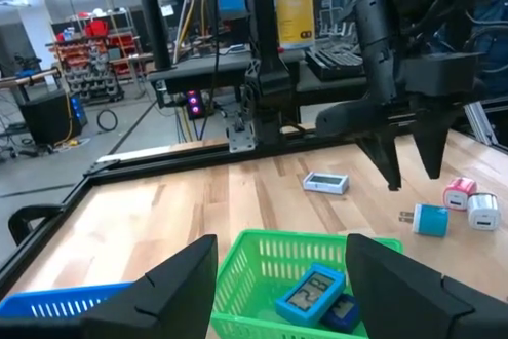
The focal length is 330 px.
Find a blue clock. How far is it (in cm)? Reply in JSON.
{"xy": [303, 306], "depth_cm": 27.2}
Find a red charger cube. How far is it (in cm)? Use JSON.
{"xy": [462, 188], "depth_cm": 40.5}
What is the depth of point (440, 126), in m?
0.36
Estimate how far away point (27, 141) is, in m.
3.84
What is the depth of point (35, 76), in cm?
413.5
